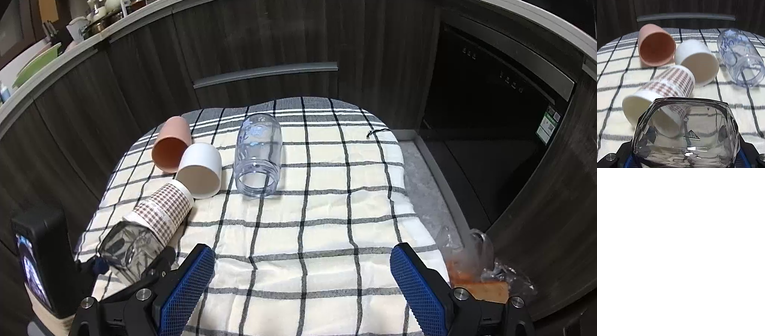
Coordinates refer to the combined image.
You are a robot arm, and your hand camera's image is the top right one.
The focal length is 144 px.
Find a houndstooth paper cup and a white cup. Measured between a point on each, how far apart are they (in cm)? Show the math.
Houndstooth paper cup: pixel (663, 86), depth ≈ 15.7 cm
White cup: pixel (698, 61), depth ≈ 21.0 cm
Offset in the image plane ≈ 5.8 cm
Depth offset = 21.0 − 15.7 = 5.3 cm
Total distance = √(offset in the image plane² + depth offset²) = √(5.8² + 5.3²) = 7.9 cm
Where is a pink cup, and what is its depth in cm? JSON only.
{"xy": [656, 46], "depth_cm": 28.1}
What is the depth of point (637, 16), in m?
0.716
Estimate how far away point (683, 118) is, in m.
0.087
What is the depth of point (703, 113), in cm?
8.9
